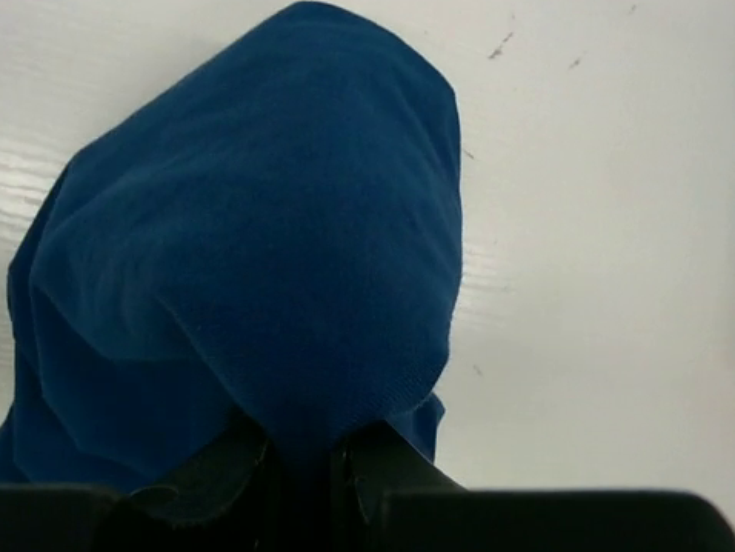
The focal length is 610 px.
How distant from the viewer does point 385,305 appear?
12.5cm

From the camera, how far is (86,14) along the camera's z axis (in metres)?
0.25

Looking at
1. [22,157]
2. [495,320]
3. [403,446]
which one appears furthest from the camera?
[495,320]

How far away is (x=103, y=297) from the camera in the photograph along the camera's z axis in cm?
16.5

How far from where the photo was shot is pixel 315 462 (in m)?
0.10

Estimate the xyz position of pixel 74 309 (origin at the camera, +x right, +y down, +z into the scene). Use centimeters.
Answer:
(-9.1, 1.1, 18.4)

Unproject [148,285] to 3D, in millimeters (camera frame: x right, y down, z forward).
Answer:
(-50, 2, 136)

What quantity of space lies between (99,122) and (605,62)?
0.815ft

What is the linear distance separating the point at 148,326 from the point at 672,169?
0.30 metres

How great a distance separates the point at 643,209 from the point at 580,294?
0.192 feet

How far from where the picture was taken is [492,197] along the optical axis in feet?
1.00

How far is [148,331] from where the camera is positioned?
0.474 ft

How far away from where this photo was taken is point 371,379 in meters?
0.11

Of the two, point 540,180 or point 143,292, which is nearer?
point 143,292

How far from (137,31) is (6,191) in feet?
0.28

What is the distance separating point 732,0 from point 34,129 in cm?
36.1

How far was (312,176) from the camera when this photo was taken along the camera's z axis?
146mm

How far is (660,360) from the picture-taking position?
339 millimetres

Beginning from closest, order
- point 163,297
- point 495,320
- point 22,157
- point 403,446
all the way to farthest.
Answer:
1. point 403,446
2. point 163,297
3. point 22,157
4. point 495,320

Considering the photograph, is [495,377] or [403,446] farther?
[495,377]

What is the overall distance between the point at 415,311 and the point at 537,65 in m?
0.23

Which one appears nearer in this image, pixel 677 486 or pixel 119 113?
pixel 119 113

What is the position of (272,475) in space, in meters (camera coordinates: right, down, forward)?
(-0.015, 0.031, 0.092)
